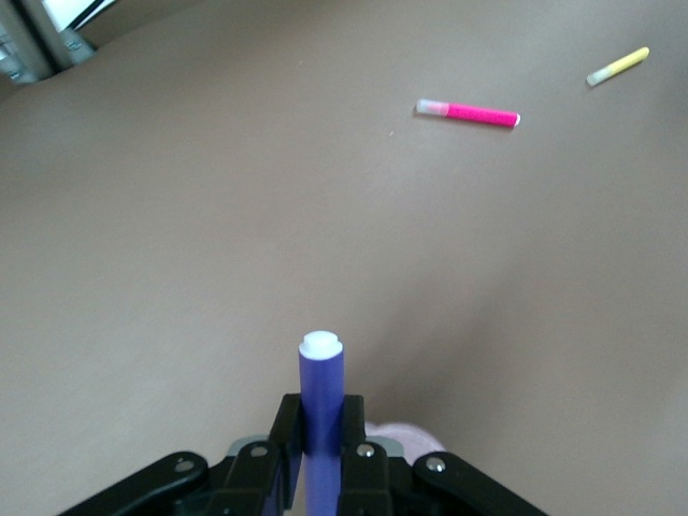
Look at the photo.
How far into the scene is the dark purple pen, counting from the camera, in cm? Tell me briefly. Its depth is about 14.4 cm.
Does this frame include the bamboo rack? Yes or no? No.
